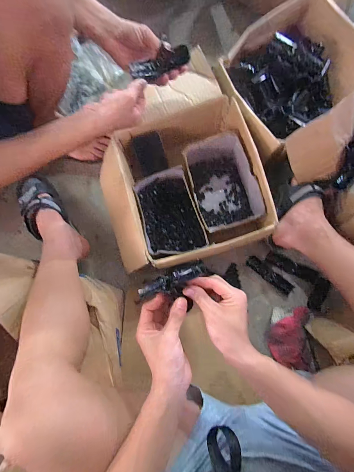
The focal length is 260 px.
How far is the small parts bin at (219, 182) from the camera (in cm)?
63.9
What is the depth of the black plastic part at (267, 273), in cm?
65.3
